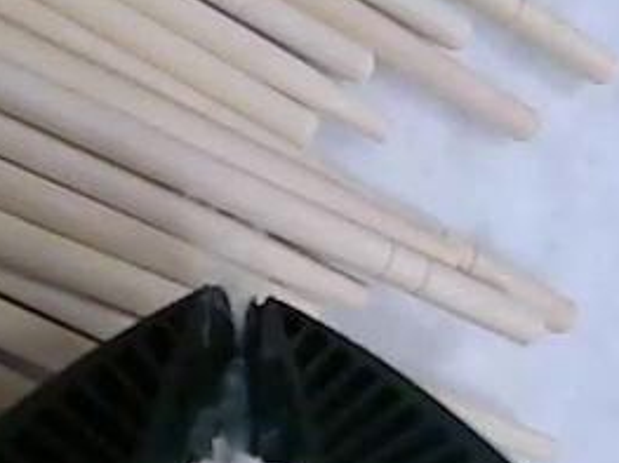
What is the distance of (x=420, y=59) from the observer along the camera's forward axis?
16.9 cm

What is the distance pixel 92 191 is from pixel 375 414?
0.191 feet

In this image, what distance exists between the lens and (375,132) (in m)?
0.17

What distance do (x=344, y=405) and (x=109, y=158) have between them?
57mm

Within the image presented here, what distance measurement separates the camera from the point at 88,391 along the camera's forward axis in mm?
111

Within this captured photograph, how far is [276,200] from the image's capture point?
15.5 cm

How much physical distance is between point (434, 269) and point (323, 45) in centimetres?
3.9

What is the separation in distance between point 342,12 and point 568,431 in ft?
0.26

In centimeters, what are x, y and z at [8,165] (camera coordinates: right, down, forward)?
(-4.1, -0.9, 14.4)

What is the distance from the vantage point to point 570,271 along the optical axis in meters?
0.18

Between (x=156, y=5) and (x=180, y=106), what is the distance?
16mm

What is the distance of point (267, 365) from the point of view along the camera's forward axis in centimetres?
12.0

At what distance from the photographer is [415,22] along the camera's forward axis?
169 mm

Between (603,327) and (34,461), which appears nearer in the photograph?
(34,461)

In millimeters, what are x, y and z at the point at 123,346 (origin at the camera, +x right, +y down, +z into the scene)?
(-21, 13, 119)

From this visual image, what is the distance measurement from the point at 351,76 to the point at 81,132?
0.04 meters

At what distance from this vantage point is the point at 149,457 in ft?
0.35

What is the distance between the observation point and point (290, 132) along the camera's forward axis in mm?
160

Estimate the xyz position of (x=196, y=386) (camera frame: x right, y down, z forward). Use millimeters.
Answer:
(-13, 17, 119)
